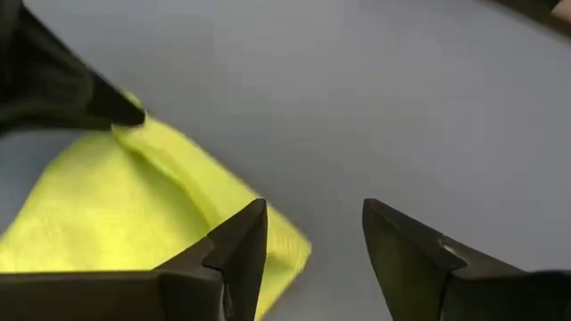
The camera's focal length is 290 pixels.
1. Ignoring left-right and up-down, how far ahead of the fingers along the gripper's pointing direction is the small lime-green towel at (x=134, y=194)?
5.8 cm.
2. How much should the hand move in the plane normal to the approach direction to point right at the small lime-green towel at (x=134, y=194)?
Left 10.2 cm; down 2.1 cm.
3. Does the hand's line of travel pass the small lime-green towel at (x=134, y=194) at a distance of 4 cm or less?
no
